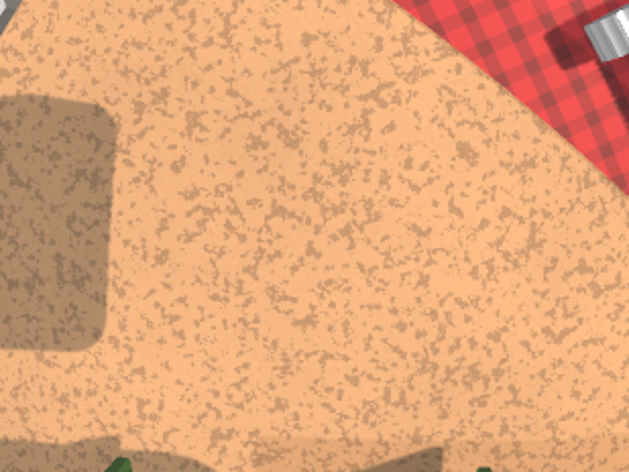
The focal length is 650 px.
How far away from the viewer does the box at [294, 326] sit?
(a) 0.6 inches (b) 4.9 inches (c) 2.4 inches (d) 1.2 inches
(b)
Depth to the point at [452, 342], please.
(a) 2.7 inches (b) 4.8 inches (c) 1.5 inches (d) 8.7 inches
(b)
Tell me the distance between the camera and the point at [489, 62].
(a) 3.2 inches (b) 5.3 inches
(b)
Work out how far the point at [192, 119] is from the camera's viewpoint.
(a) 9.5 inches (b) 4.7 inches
(b)
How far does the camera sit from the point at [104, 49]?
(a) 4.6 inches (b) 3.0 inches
(a)
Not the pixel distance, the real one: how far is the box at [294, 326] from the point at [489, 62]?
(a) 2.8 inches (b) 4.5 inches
(a)
